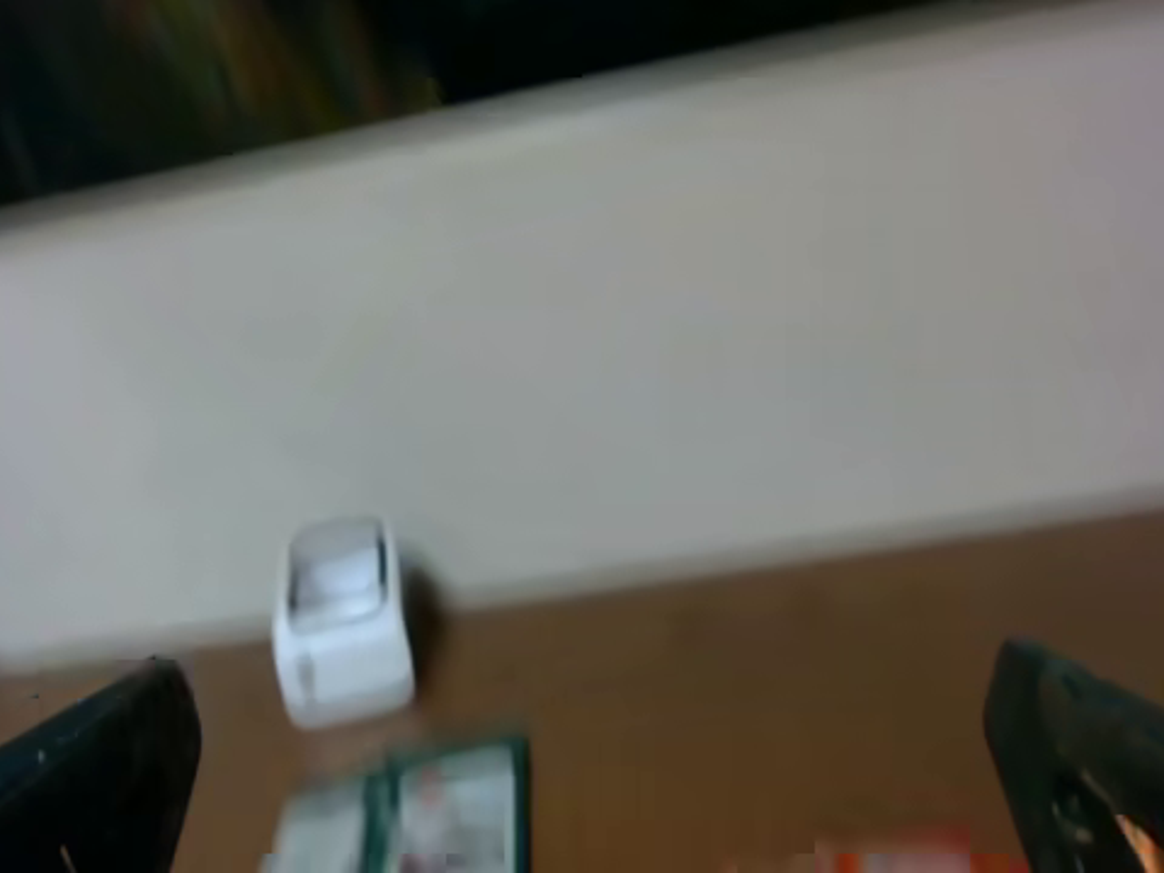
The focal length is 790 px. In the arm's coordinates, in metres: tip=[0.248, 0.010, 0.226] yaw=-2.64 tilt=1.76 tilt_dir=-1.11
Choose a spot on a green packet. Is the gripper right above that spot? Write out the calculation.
Green packet: at (428, 816)
Spot straight below the gripper: below the image
Gap right in the image: about -0.122 m
Gap up in the image: about 0.264 m
Image right, in the arm's axes = (cos(yaw), sin(yaw)) = (cos(-2.64), sin(-2.64)) = (-0.877, -0.481)
Image up, in the arm's axes = (-sin(yaw), cos(yaw)) = (0.481, -0.877)
Move = gap right * image right + gap up * image up = -0.122 * (-0.877, -0.481) + 0.264 * (0.481, -0.877) = (0.234, -0.173) m
Target = tip + move = (0.248, 0.010) + (0.234, -0.173) = (0.482, -0.163) m
Length of the move = sqrt(0.234^2 + (-0.173)^2) = 0.291 m
Lined up (within 0.02 m)? 0.291 >= 0.02, so no
